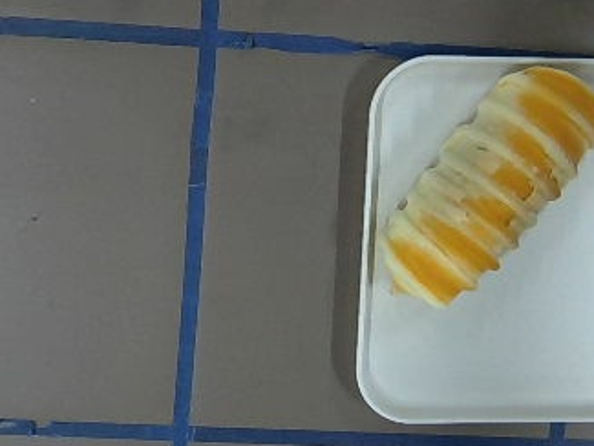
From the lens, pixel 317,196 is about 50 centimeters away.
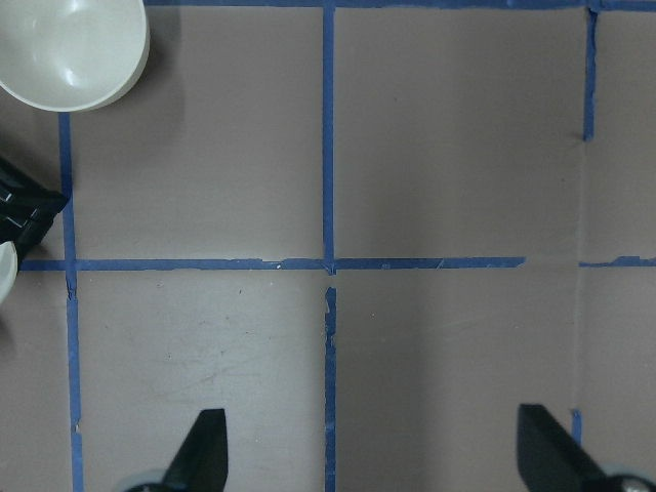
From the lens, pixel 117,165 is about 44 centimeters away.
